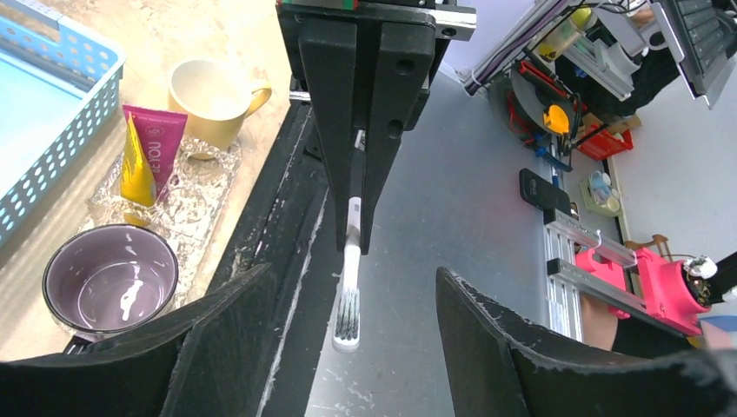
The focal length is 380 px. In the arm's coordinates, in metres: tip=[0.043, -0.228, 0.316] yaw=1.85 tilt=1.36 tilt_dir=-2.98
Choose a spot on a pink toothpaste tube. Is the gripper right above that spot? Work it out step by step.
Pink toothpaste tube: pixel (156, 130)
Where the gripper would land: (225, 356)
Offset right in the image ~ -0.105 m
Offset up in the image ~ 0.158 m
Image right, in the arm's axes = (cos(yaw), sin(yaw)) = (cos(1.85), sin(1.85)) = (-0.276, 0.961)
Image up, in the arm's axes = (-sin(yaw), cos(yaw)) = (-0.961, -0.276)
Move = offset right * image right + offset up * image up = -0.105 * (-0.276, 0.961) + 0.158 * (-0.961, -0.276) = (-0.123, -0.145) m
New position = tip + move = (0.043, -0.228) + (-0.123, -0.145) = (-0.080, -0.373) m
Length of the move = sqrt((-0.123)**2 + (-0.145)**2) = 0.190 m
Lined up (within 0.02 m)? 0.190 >= 0.02, so no
